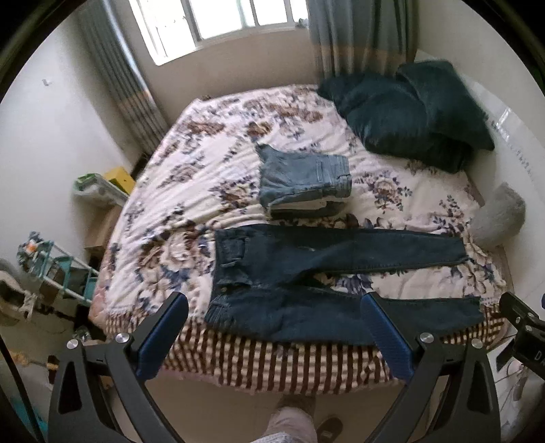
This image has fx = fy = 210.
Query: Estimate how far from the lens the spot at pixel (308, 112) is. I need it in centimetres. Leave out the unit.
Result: 105.8
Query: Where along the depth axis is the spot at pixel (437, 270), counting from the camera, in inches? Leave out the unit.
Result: 20.0
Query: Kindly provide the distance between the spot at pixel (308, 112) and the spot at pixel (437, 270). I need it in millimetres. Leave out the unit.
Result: 1034
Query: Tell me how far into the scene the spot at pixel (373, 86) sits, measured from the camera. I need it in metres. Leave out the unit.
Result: 0.806
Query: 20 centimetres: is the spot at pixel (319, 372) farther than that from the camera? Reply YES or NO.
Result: YES.
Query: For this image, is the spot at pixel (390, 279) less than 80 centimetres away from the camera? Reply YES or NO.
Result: YES.
